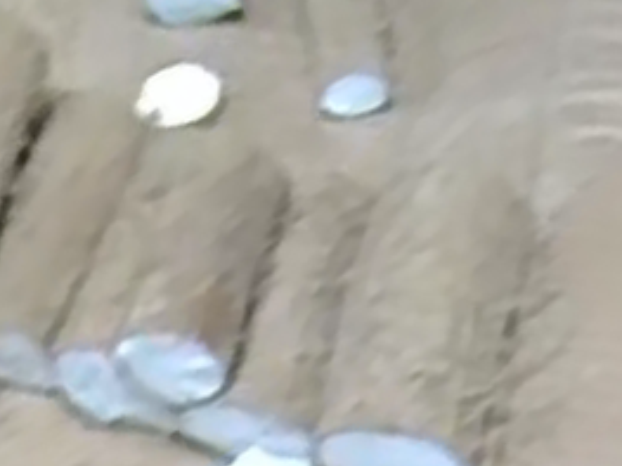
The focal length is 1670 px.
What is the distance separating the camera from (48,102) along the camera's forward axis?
625 mm

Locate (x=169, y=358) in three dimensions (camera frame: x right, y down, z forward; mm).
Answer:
(-45, 40, 526)

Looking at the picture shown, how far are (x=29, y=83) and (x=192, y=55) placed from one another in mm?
114

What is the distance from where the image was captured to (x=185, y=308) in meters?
0.524

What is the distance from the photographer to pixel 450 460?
523 mm

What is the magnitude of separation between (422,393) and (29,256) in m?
0.151

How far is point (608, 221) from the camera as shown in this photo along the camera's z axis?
59.1cm

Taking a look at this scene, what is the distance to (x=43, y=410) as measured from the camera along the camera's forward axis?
0.591m

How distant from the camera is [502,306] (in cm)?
55.5

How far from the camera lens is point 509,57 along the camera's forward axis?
0.669 m

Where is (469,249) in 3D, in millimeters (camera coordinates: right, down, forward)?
(52, 6, 559)

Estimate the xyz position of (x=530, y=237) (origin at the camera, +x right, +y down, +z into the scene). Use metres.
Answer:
(0.075, 0.002, 0.579)

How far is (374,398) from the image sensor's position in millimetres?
524

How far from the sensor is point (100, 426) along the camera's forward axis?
0.585 meters

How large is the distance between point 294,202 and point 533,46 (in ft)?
0.439
